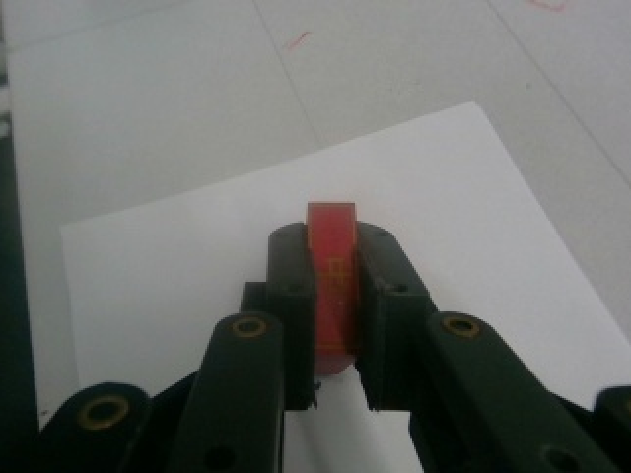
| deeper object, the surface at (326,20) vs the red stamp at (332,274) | the surface at (326,20) |
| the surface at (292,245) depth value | 96 millimeters |
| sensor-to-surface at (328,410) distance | 117 millimeters |
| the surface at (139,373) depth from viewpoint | 119 millimeters |
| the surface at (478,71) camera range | 168 millimeters |
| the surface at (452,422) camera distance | 63 millimeters |
